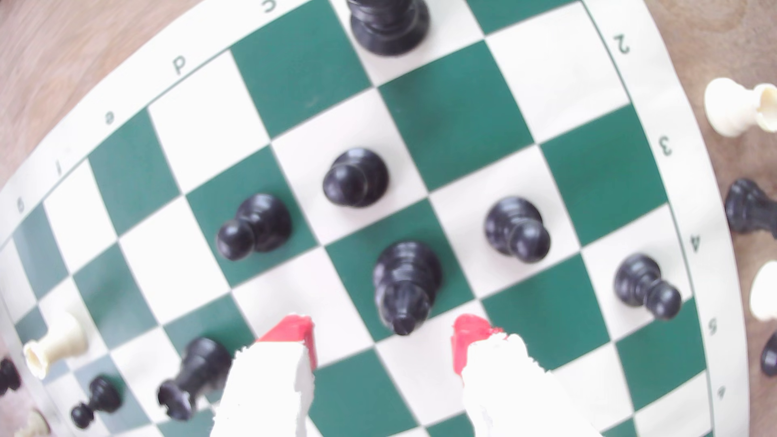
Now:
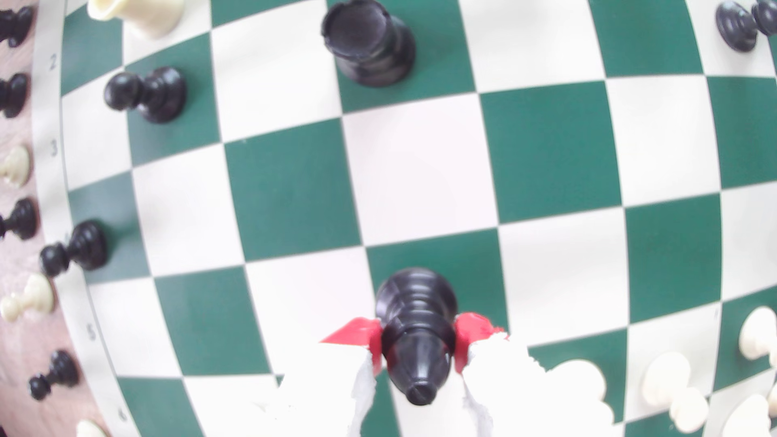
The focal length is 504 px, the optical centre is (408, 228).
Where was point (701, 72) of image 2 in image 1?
[474, 299]
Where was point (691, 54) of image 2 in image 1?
[460, 286]
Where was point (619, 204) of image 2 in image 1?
[418, 425]
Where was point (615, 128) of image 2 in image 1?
[396, 378]
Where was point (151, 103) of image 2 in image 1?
[103, 409]
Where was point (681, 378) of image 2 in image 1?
out of view
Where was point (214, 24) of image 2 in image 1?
[111, 348]
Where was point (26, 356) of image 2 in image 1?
out of view
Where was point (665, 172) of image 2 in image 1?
[453, 394]
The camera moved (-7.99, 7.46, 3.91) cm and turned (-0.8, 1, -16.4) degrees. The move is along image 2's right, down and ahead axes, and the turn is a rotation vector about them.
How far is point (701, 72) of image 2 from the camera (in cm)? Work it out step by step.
Same point in image 1: (474, 299)
Lens distortion: too large to triangulate
Depth by eye: about 12.3 cm
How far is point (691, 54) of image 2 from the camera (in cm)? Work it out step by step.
Same point in image 1: (460, 286)
Lens distortion: too large to triangulate
Depth by eye: about 12.2 cm
